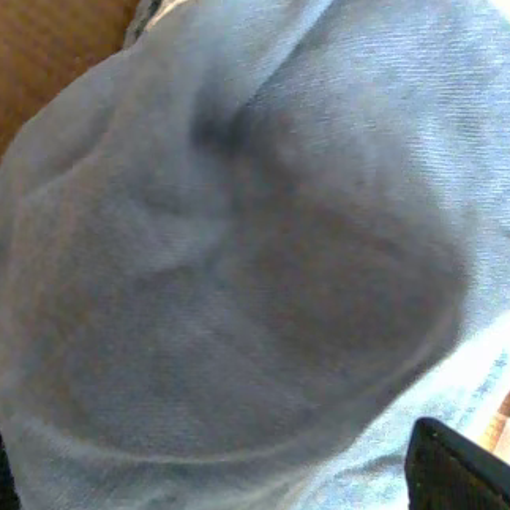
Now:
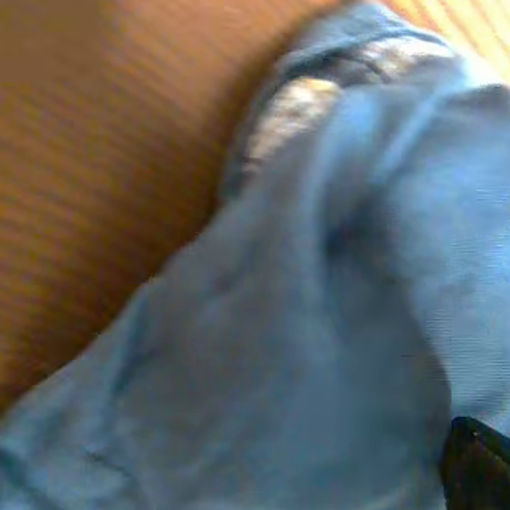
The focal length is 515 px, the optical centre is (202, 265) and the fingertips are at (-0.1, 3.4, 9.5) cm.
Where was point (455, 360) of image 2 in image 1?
[371, 269]
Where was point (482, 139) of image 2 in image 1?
[413, 5]
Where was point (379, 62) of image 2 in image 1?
out of view
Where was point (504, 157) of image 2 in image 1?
[438, 27]
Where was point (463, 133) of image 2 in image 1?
out of view
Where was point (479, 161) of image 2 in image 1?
[407, 33]
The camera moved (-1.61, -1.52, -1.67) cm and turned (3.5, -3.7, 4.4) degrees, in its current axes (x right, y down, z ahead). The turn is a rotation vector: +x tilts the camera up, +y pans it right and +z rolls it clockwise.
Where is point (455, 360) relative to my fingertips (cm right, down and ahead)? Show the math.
Same point in image 1: (371, 269)
Lens distortion: small
Corrected for the turn = (371, 269) rotated by (-3.5, 3.7, -4.4) degrees = (410, 286)
Disparity in y = 286 - 360 = -74 px
Pixels from centre = 286 - 265 = 21 px
Depth = (focal length * move down - pixels from centre * move ahead) / disparity = (515 * (-1.52) - 21 * (-1.67)) / (-74) = (-782.8 - (-35.07)) / (-74) = -747.73 / (-74) = 10.1 cm
Right of the camera = (x - centre x) * depth / focal length = (455 - 202) * 10.1 / 515 = 5.0 cm
Down from the camera = (y - centre y) * depth / focal length = (360 - 265) * 10.1 / 515 = 1.9 cm
Offset = (right, down, depth) - fingertips = (5.0, 1.9, 10.1) - (-0.1, 3.4, 9.5) = (5.1, -1.5, 0.6) cm
Between the fingers? no
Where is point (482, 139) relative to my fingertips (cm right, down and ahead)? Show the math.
Same point in image 1: (413, 5)
Lens distortion: small
Corrected for the turn = (413, 5) rotated by (-3.5, 3.7, -4.4) degrees = (426, 20)
Disparity in y = 20 - 139 = -119 px
Pixels from centre = 20 - 265 = -245 px
Depth = (focal length * move down - pixels from centre * move ahead) / disparity = (515 * (-1.52) - (-245) * (-1.67)) / (-119) = (-782.8 - 409.15) / (-119) = -1191.95 / (-119) = 10.0 cm
Right of the camera = (x - centre x) * depth / focal length = (482 - 202) * 10.0 / 515 = 5.4 cm
Down from the camera = (y - centre y) * depth / focal length = (139 - 265) * 10.0 / 515 = -2.4 cm
Offset = (right, down, depth) - fingertips = (5.4, -2.4, 10.0) - (-0.1, 3.4, 9.5) = (5.5, -5.8, 0.5) cm
Between the fingers? no
